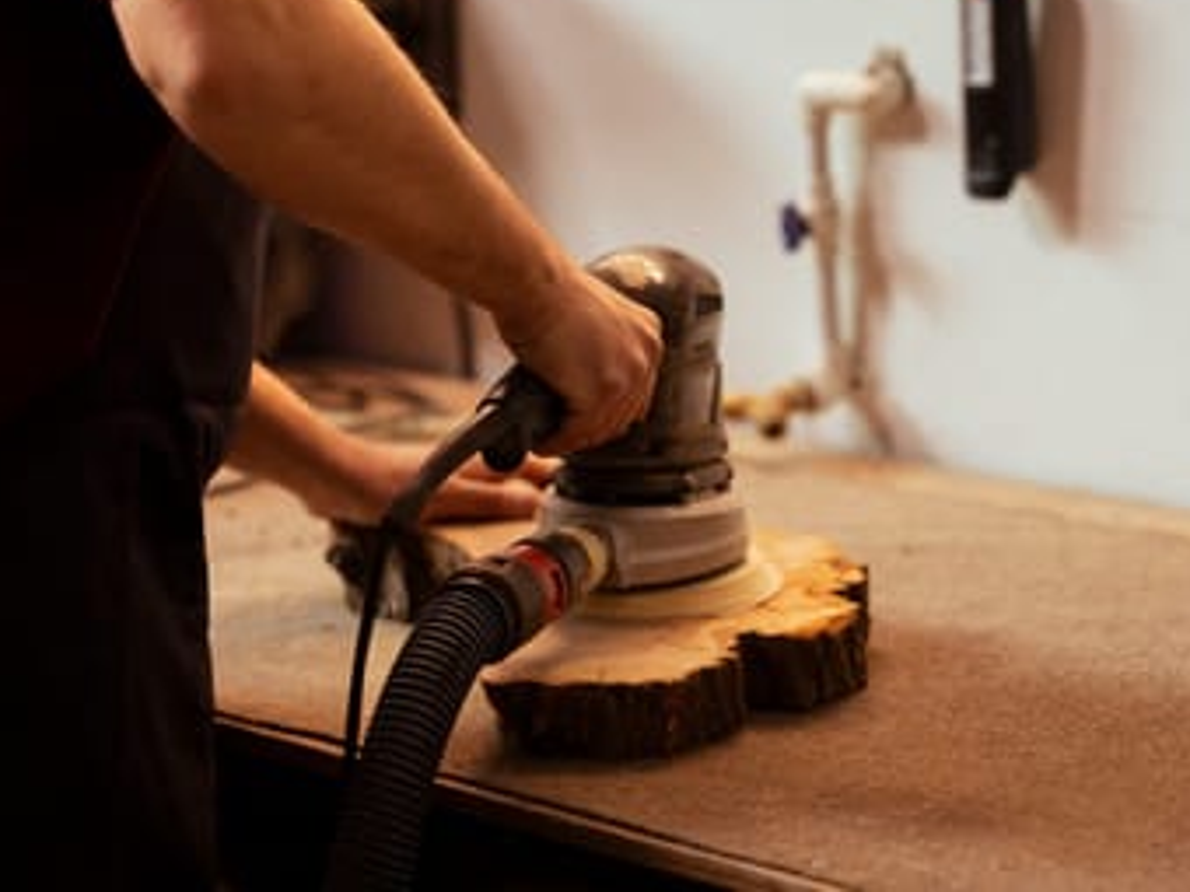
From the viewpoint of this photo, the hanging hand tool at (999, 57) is 2.6 m away.
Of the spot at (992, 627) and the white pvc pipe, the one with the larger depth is the white pvc pipe.
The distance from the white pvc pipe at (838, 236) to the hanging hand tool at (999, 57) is 0.3 m.
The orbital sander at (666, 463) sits 2.1 m from the camera.
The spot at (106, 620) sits 2.0 m from the camera.
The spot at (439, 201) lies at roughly 1.9 m from the camera.
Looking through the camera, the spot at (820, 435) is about 2.8 m away.
